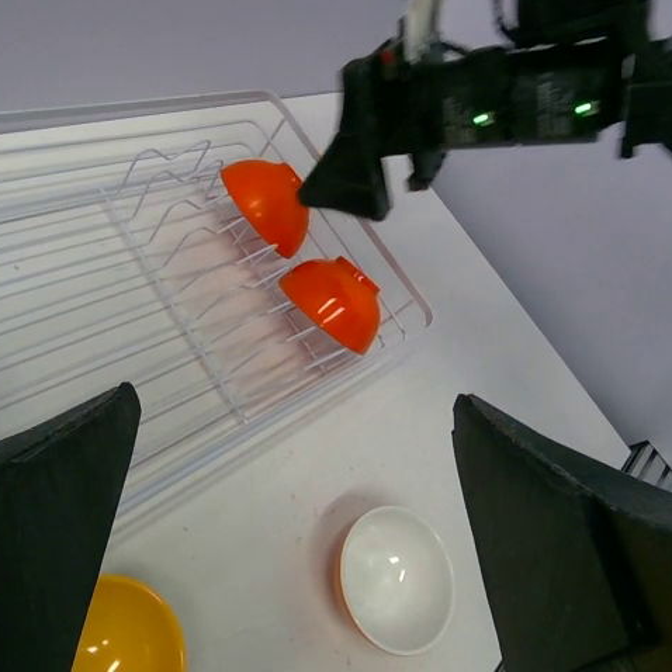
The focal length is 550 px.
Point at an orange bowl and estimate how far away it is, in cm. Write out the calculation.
Pixel: (263, 187)
Opposite edges: (244, 161), (303, 240)
Size in the image = sqrt((303 - 244)**2 + (240 - 161)**2) = 99 px
Physical size ~ 9.5 cm
Distance from the camera = focal length * physical size / size in the image = 550 * 9.5 / 99 = 52.8 cm
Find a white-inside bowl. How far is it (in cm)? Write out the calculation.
Pixel: (397, 581)
Opposite edges: (340, 580), (453, 580)
Size in the image = 453 - 340 = 113 px
Physical size ~ 10.2 cm
Distance from the camera = focal length * physical size / size in the image = 550 * 10.2 / 113 = 49.6 cm
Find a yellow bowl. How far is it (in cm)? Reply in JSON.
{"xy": [131, 633], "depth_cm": 36.5}
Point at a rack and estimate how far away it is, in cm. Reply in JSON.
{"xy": [54, 265], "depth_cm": 49.7}
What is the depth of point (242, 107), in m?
0.725
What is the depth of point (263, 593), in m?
0.454
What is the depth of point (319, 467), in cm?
53.4
